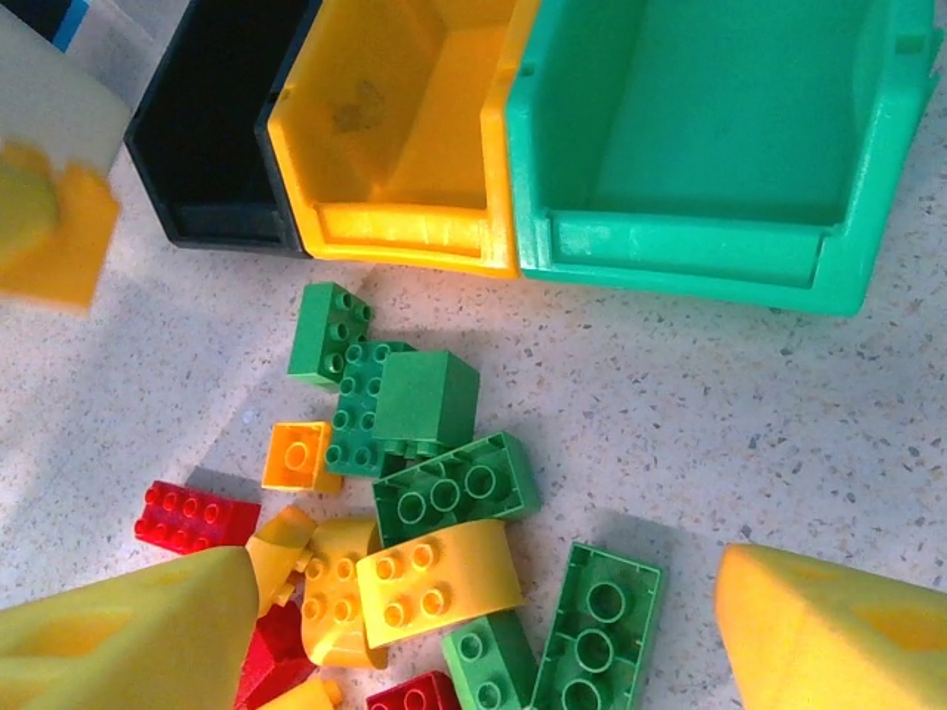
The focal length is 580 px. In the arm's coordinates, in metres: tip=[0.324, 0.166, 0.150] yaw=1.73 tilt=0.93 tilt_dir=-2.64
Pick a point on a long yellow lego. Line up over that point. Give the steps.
Long yellow lego: at (452, 576)
Going straight down, the gripper lands at: (630, 590)
Gap right in the picture ≈ -0.058 m
Gap up in the picture ≈ 0.005 m
Picture right, in the arm's axes = (cos(yaw), sin(yaw)) = (cos(1.73), sin(1.73)) = (-0.159, 0.987)
Picture up, in the arm's axes = (-sin(yaw), cos(yaw)) = (-0.987, -0.159)
Move = gap right × picture right + gap up × picture up = -0.058 × (-0.159, 0.987) + 0.005 × (-0.987, -0.159) = (0.004, -0.058) m
Goal = tip + move = (0.324, 0.166) + (0.004, -0.058) = (0.328, 0.108) m
Length of the move = √(0.004² + (-0.058)²) = 0.058 m
Lined up already (within 0.02 m)? 0.058 ≥ 0.02, so no
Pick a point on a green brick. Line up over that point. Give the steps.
Green brick: at (489, 654)
Going straight down, the gripper lands at: (630, 590)
Gap right in the picture ≈ -0.049 m
Gap up in the picture ≈ -0.021 m
Picture right, in the arm's axes = (cos(yaw), sin(yaw)) = (cos(1.73), sin(1.73)) = (-0.159, 0.987)
Picture up, in the arm's axes = (-sin(yaw), cos(yaw)) = (-0.987, -0.159)
Move = gap right × picture right + gap up × picture up = -0.049 × (-0.159, 0.987) + (-0.021) × (-0.987, -0.159) = (0.029, -0.045) m
Goal = tip + move = (0.324, 0.166) + (0.029, -0.045) = (0.353, 0.121) m
Length of the move = √(0.029² + (-0.045)²) = 0.054 m
Lined up already (within 0.02 m)? 0.054 ≥ 0.02, so no
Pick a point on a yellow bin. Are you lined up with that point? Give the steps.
Yellow bin: at (389, 124)
Going straight down, the gripper lands at: (630, 590)
Gap right in the picture ≈ -0.104 m
Gap up in the picture ≈ 0.239 m
Picture right, in the arm's axes = (cos(yaw), sin(yaw)) = (cos(1.73), sin(1.73)) = (-0.159, 0.987)
Picture up, in the arm's axes = (-sin(yaw), cos(yaw)) = (-0.987, -0.159)
Move = gap right × picture right + gap up × picture up = -0.104 × (-0.159, 0.987) + 0.239 × (-0.987, -0.159) = (-0.219, -0.141) m
Goal = tip + move = (0.324, 0.166) + (-0.219, -0.141) = (0.105, 0.025) m
Length of the move = √((-0.219)² + (-0.141)²) = 0.260 m
Lined up (within 0.02 m)? 0.260 ≥ 0.02, so no
